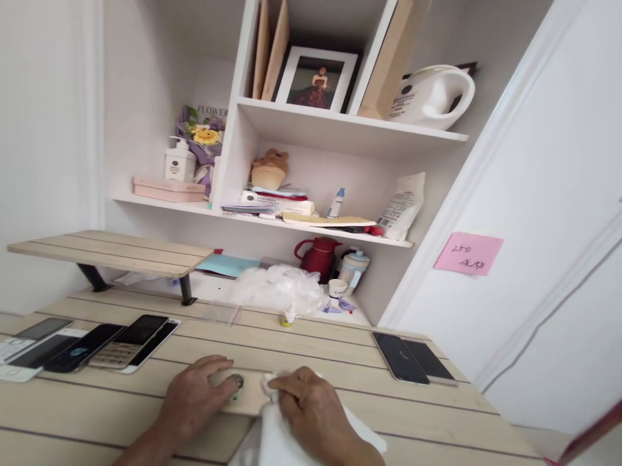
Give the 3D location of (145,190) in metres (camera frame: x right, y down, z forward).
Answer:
(-0.478, -0.165, 0.534)

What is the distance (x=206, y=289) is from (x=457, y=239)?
76.3 cm

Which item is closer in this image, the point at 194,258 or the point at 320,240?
the point at 194,258

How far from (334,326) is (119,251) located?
0.608 metres

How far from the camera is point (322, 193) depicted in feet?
3.001

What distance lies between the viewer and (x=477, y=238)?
23.32 inches

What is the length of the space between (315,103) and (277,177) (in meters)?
0.305

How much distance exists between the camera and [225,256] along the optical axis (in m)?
0.928

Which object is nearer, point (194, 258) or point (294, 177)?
point (194, 258)

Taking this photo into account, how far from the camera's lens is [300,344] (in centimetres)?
49.9

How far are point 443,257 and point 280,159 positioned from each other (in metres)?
0.662

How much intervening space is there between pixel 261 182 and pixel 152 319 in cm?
60.7

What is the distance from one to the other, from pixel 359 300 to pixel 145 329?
698mm

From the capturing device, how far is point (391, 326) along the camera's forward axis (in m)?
0.670

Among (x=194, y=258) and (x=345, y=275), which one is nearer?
(x=194, y=258)

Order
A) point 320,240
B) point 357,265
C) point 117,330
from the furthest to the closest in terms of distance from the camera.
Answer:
point 320,240, point 357,265, point 117,330

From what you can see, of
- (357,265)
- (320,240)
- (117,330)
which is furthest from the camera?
(320,240)

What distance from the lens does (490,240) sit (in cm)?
60.0

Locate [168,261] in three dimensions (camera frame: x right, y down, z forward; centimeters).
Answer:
(-29.7, 8.0, 39.8)

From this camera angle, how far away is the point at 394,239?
613mm

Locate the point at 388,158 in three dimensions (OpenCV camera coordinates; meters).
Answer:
(0.297, -0.390, 0.834)

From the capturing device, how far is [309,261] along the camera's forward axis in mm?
868

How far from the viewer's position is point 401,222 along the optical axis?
0.599m
